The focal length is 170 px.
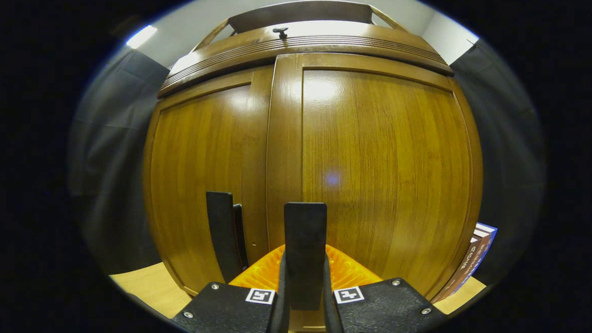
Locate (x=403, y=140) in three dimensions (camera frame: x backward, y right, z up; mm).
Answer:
(-144, 115, 33)

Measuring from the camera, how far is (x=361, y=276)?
0.07 m

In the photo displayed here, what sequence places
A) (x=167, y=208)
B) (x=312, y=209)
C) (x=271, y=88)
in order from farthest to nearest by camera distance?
(x=167, y=208) > (x=271, y=88) > (x=312, y=209)

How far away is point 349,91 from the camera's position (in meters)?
0.16

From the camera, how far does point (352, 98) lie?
0.519 ft

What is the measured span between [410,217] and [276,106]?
8.07 inches

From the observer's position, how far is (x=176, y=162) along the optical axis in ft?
0.69

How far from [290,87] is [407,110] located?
14.1cm

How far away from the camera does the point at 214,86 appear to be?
20.7cm

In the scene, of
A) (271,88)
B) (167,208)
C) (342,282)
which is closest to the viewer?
(342,282)

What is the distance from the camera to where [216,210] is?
144 mm

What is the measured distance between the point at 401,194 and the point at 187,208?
0.28m

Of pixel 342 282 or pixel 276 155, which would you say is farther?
pixel 276 155

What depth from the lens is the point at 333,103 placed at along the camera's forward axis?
16.2cm

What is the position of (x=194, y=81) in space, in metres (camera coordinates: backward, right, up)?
(-0.217, -0.189, 0.180)

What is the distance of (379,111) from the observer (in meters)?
0.15

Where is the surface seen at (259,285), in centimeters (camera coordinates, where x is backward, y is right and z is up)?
(-6.9, -2.2, -7.9)

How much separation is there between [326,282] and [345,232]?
0.275 feet

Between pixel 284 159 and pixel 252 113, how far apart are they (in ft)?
0.27

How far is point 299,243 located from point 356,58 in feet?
0.79

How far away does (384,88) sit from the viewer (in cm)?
15.1

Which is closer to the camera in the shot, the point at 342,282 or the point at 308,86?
the point at 342,282
